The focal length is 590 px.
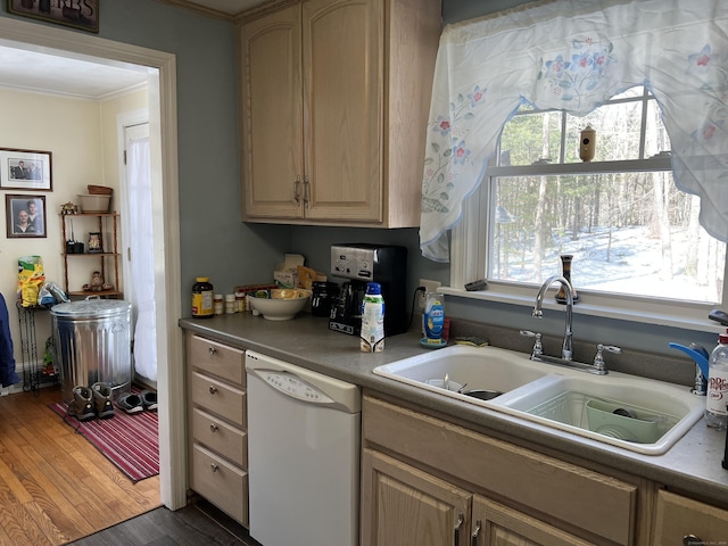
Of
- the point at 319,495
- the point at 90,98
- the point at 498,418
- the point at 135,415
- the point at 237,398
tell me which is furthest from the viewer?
the point at 90,98

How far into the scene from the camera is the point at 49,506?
2.70 meters

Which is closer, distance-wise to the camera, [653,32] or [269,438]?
[653,32]

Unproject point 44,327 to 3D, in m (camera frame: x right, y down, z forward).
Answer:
(-2.44, 0.41, 4.48)

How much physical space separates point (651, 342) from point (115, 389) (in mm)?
3601

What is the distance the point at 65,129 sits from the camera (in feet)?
14.6

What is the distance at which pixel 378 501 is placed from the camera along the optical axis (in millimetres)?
1809

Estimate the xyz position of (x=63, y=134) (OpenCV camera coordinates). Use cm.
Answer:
(-229, -105, 445)

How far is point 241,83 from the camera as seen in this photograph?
270 centimetres

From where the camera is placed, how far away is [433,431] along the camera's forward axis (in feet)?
5.32

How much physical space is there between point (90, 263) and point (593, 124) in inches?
158

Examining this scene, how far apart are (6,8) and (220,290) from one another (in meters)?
1.37

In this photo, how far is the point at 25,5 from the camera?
2.09 metres

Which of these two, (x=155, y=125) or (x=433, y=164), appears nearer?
(x=433, y=164)

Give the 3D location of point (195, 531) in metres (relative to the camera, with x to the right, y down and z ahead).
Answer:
(-0.72, 1.11, 2.50)

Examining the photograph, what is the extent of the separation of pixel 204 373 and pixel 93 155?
9.44 ft

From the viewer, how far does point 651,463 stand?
1.21m

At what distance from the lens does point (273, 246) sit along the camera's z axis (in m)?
2.97

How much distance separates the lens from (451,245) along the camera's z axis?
7.47ft

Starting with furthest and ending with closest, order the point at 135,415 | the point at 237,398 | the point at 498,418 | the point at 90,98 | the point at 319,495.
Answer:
the point at 90,98, the point at 135,415, the point at 237,398, the point at 319,495, the point at 498,418

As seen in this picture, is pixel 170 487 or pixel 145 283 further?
pixel 145 283

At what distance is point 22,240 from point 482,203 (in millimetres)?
3595

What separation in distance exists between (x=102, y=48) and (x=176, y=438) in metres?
1.68
